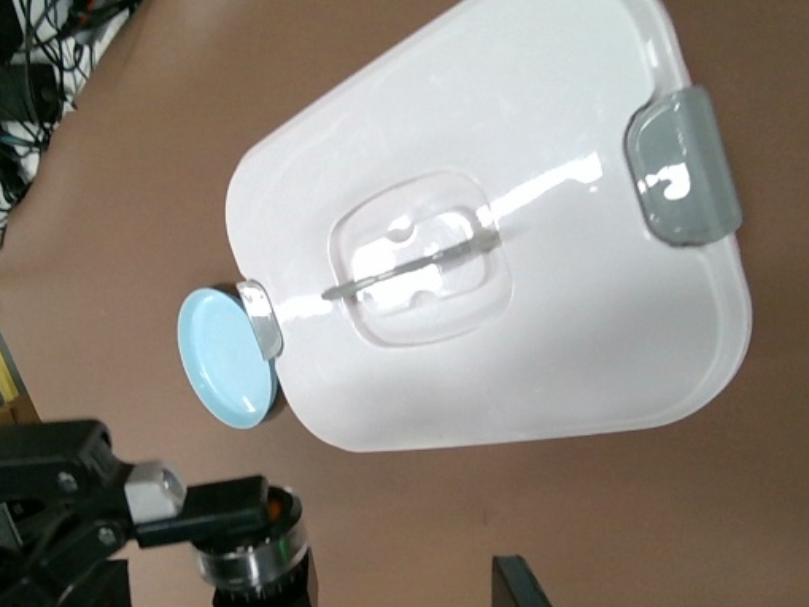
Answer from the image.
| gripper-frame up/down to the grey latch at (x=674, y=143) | up by 0.13 meters |
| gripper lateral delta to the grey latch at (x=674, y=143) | right by 0.15 meters |
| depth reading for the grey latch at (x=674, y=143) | 0.27 meters |
